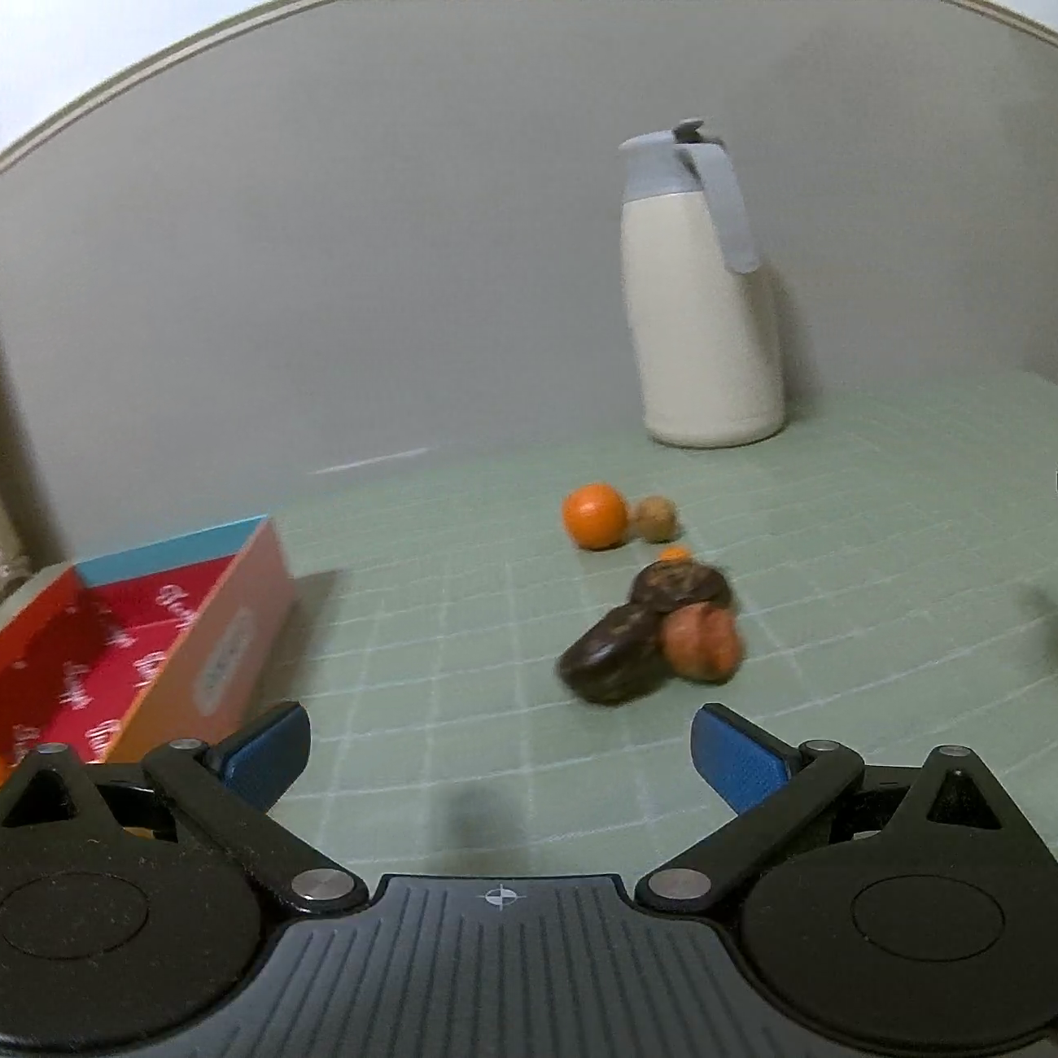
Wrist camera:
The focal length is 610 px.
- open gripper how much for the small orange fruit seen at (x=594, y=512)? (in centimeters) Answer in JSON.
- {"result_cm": 3.8}
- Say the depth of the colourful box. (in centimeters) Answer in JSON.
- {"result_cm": 35.2}
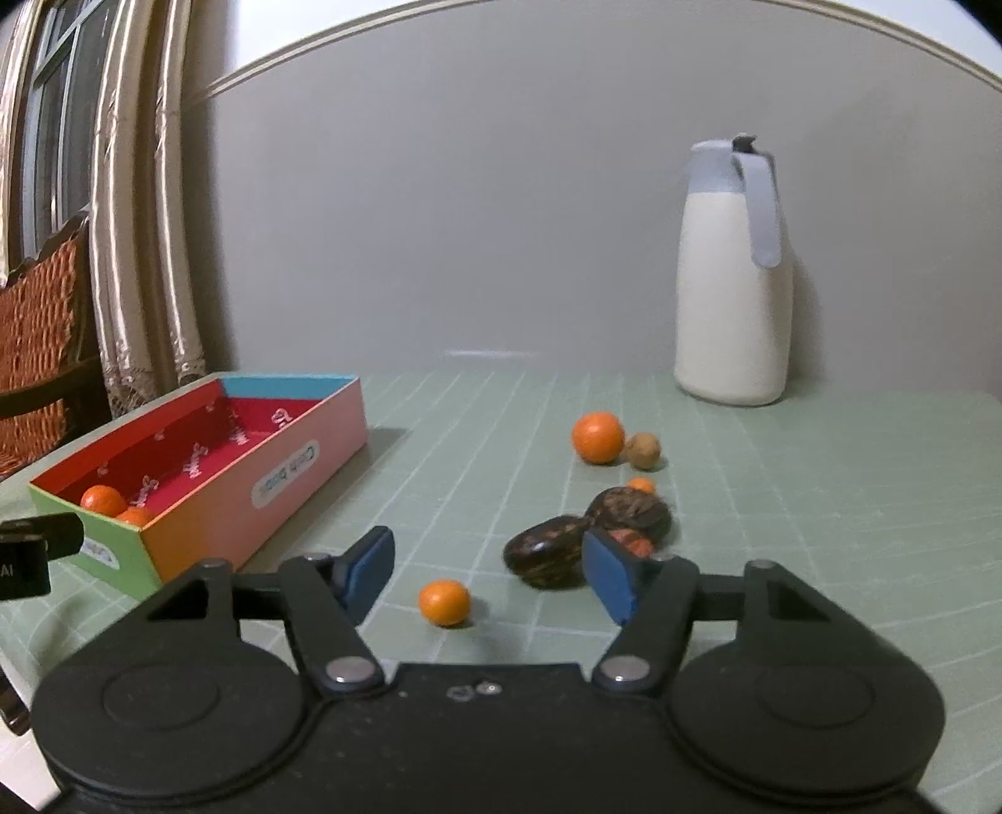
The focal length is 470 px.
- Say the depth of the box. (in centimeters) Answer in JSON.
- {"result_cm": 21.9}
